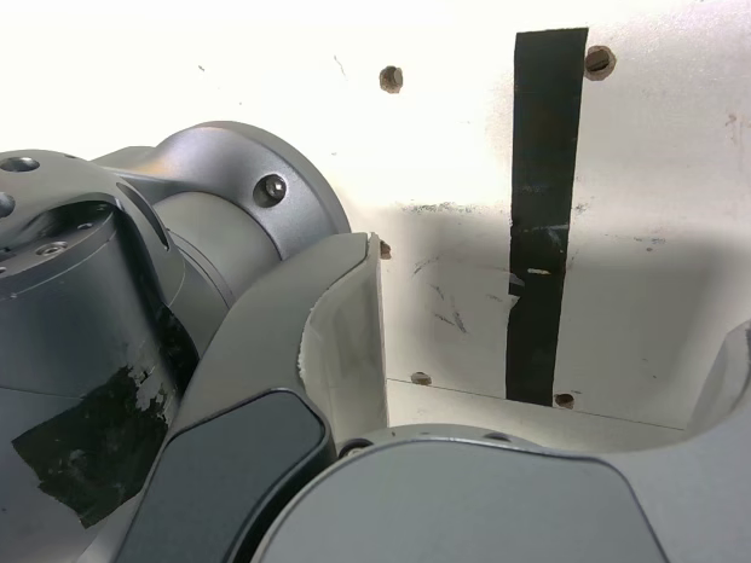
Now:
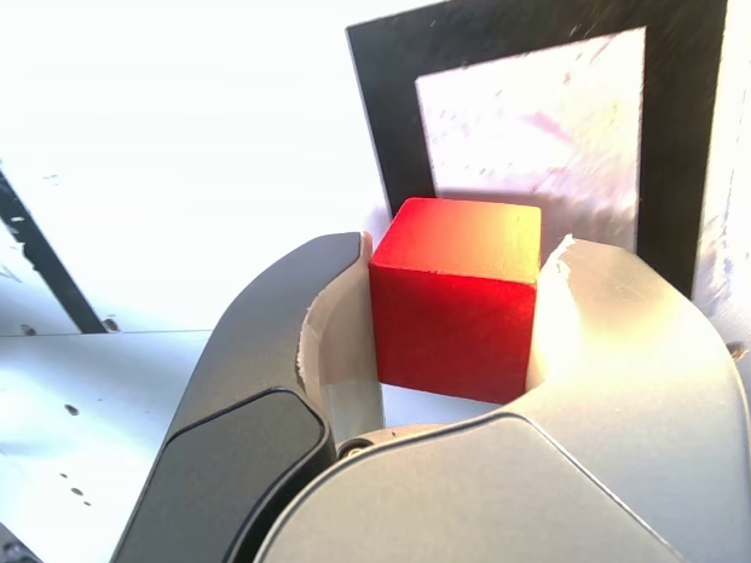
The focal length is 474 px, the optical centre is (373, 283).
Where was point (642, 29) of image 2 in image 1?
out of view
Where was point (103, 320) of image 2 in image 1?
[557, 394]
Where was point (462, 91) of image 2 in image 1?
out of view
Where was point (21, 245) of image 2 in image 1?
[510, 298]
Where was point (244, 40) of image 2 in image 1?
out of view
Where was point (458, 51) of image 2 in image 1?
out of view
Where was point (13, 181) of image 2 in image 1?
[579, 234]
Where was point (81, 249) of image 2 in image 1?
[609, 321]
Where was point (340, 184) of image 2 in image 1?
out of view
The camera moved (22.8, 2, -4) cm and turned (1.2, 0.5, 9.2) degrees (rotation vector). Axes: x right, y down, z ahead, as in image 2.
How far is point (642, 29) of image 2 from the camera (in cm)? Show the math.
Same point in image 1: out of view, so can't triangulate
Depth ≈ 12.2 cm
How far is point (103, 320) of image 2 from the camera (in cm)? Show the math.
Same point in image 1: (557, 394)
Lens distortion: small
Corrected for the turn = (557, 394) rotated by (-1.2, -0.5, -9.2) degrees = (569, 373)
Shift in x = 569 - 103 = 466 px
Pixels from centre = 569 - 373 = 196 px
Depth = (focal length × move right - pixels from centre × move ahead) / shift = (474 × 22.8 - 196 × (-4)) / 466 = (10807.2 - (-784)) / 466 = 11591.2 / 466 = 24.9 cm
